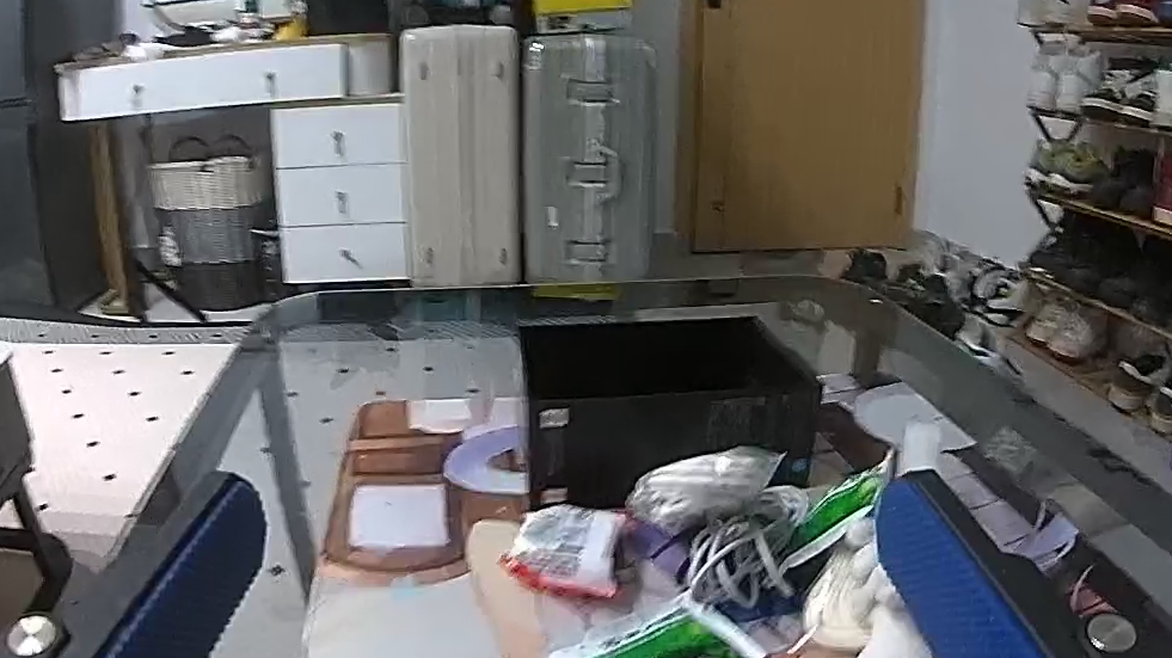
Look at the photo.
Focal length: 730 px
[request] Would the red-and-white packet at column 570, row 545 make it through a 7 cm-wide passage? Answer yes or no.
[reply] Yes.
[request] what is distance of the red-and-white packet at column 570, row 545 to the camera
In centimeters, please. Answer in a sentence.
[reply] The z-distance from the camera to the red-and-white packet at column 570, row 545 is 33.4 cm.
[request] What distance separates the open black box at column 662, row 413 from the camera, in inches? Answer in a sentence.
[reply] In this image, the depth of the open black box at column 662, row 413 is roughly 15.5 in.
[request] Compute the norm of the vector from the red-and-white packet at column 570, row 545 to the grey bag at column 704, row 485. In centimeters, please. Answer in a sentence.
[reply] As the crow flies, the red-and-white packet at column 570, row 545 to the grey bag at column 704, row 485 is 7.5 cm.
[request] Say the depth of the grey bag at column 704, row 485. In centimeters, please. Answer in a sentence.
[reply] From where the picture was taken, the grey bag at column 704, row 485 is about 30.7 cm away.
